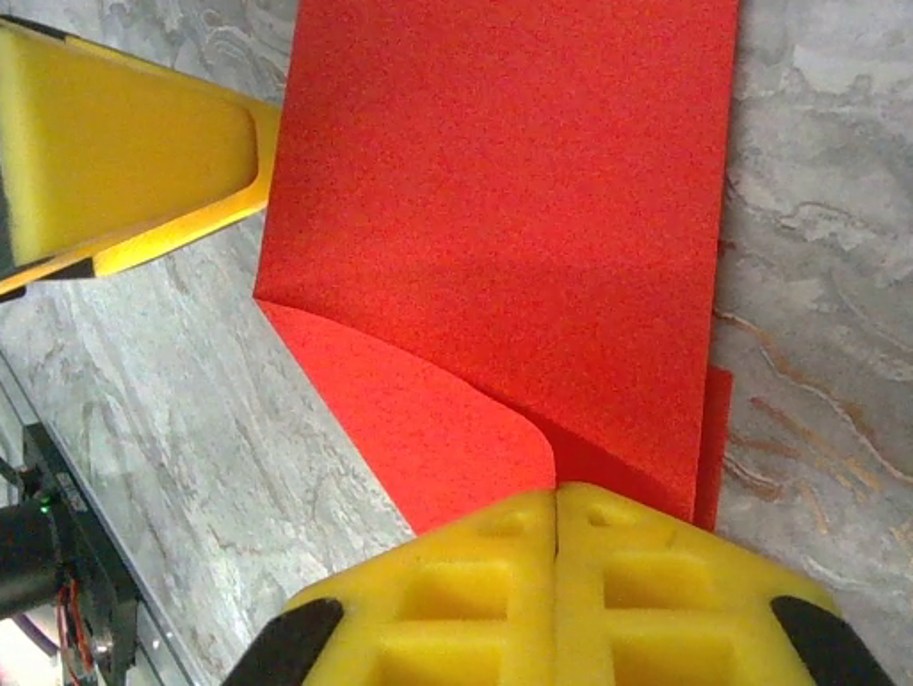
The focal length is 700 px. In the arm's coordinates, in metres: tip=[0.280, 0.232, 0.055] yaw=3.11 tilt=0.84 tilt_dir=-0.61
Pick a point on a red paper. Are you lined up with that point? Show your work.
Red paper: pixel (497, 196)
Spot straight below the gripper: (692, 460)
Gap right in the image ≈ -0.040 m
Gap up in the image ≈ 0.048 m
Image right, in the arm's axes = (cos(yaw), sin(yaw)) = (cos(3.11), sin(3.11)) = (-1.000, 0.032)
Image up, in the arm's axes = (-sin(yaw), cos(yaw)) = (-0.032, -1.000)
Move = gap right · image right + gap up · image up = -0.040 · (-1.000, 0.032) + 0.048 · (-0.032, -1.000) = (0.038, -0.049) m
New position = tip + move = (0.280, 0.232) + (0.038, -0.049) = (0.318, 0.183) m
Distance to move = √(0.038² + (-0.049)²) = 0.062 m
Lined up (within 0.02 m)? 0.062 ≥ 0.02, so no
